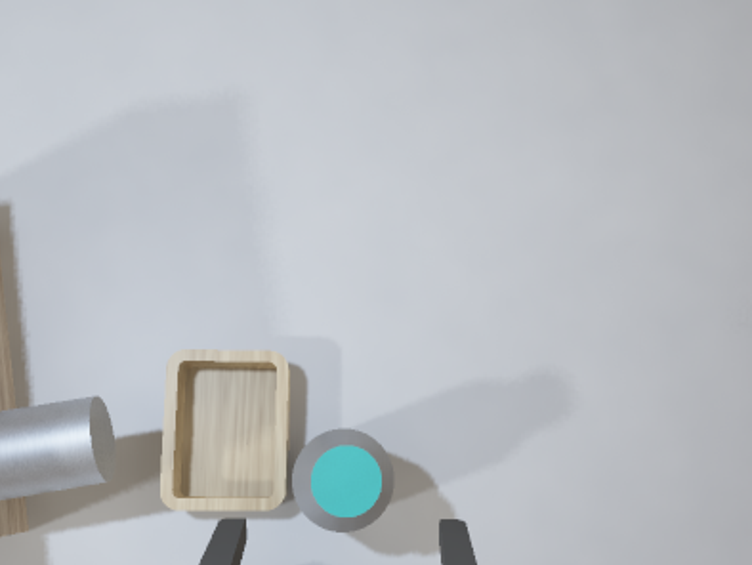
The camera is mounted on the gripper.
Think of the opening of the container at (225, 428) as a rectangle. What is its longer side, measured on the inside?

About 73 millimetres.

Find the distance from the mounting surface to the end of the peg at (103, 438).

About 66 millimetres.

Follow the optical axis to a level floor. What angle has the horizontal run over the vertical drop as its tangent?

About 15 deg.

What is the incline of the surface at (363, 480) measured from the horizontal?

About 0 deg.

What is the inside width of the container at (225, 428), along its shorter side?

About 52 millimetres.

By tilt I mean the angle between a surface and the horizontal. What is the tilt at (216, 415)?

About 0 deg.

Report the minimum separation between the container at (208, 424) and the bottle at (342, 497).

About 5 millimetres.

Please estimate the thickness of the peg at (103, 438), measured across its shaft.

About 40 millimetres.

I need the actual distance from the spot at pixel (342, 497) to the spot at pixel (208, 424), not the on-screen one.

About 136 millimetres.

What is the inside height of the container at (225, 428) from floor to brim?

About 24 millimetres.

